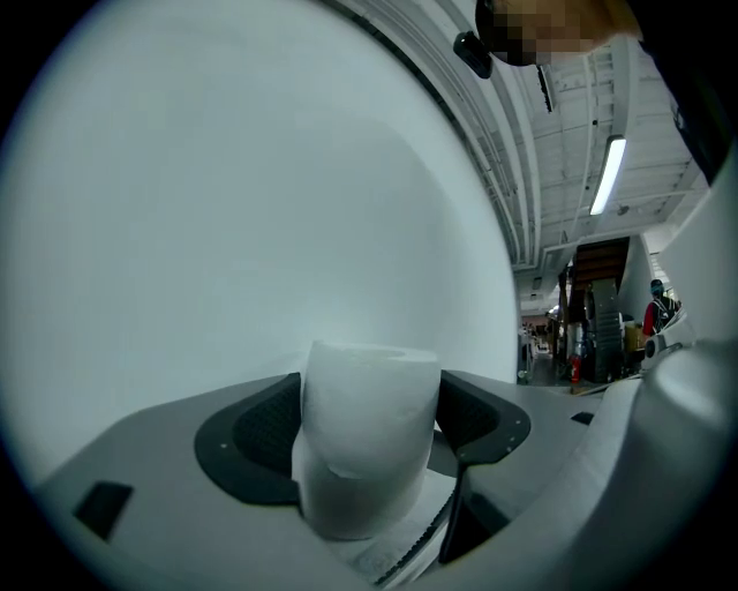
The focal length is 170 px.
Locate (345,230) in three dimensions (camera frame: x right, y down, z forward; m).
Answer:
(-0.024, -0.061, 0.159)

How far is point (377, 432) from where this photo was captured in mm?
76

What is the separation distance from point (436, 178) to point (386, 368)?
0.47m

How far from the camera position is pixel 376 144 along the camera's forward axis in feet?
0.71

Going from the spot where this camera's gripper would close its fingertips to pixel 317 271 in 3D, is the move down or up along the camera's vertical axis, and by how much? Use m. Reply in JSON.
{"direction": "up", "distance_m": 0.071}

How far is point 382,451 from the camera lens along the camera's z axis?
7.5cm

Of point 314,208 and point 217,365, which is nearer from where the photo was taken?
point 217,365

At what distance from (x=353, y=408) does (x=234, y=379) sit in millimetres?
74

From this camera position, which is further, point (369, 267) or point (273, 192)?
point (369, 267)

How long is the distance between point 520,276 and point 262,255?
4.96 metres

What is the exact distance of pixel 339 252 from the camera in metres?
0.15

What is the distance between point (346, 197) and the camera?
164 mm

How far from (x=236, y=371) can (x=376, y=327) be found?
125 mm

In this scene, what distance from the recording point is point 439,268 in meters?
0.30

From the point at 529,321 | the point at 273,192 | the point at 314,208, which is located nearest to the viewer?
the point at 273,192

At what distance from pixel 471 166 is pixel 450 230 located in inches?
44.90

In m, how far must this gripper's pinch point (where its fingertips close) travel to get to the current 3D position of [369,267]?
0.10

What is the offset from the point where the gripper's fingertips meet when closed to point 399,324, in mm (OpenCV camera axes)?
(27, -17, 93)

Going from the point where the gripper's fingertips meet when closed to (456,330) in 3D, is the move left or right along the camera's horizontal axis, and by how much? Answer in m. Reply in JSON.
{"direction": "right", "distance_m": 0.168}

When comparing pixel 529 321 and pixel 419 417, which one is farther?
pixel 529 321

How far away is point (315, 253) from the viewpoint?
0.13m

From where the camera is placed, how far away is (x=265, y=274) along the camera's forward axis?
106mm

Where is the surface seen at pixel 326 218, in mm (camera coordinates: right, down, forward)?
(-39, -67, 146)

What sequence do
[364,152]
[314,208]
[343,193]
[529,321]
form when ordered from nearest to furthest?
[314,208] → [343,193] → [364,152] → [529,321]

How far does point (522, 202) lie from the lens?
1349 mm

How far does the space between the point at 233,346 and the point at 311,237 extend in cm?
9.8

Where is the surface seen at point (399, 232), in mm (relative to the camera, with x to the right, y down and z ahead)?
(39, -82, 223)
